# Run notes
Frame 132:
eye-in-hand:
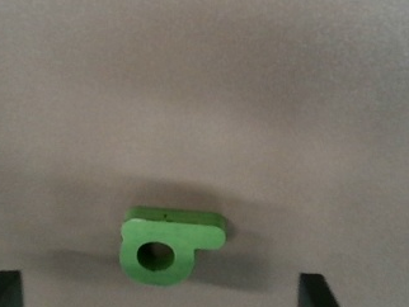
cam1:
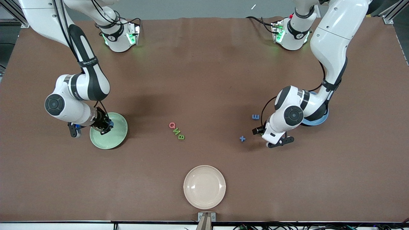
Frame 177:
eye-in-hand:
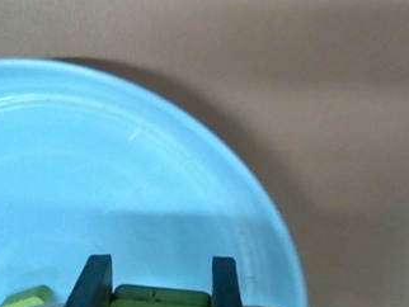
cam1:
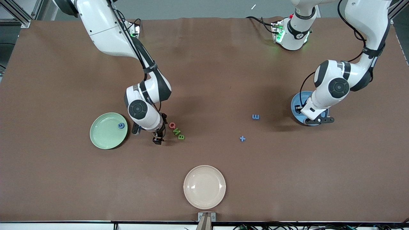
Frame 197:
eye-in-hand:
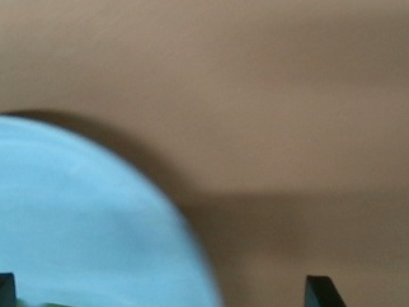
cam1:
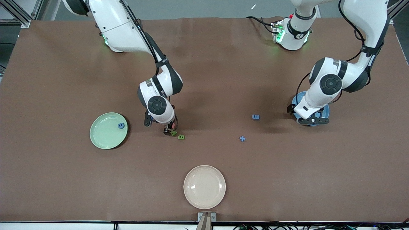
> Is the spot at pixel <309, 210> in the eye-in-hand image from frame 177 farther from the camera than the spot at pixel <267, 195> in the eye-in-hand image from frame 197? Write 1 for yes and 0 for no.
0
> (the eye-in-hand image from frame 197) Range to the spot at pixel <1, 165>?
Approximately 23.6 cm.
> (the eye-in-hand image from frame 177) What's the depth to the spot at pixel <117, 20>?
Approximately 17.9 cm.
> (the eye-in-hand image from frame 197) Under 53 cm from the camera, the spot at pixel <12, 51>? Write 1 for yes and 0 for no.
1
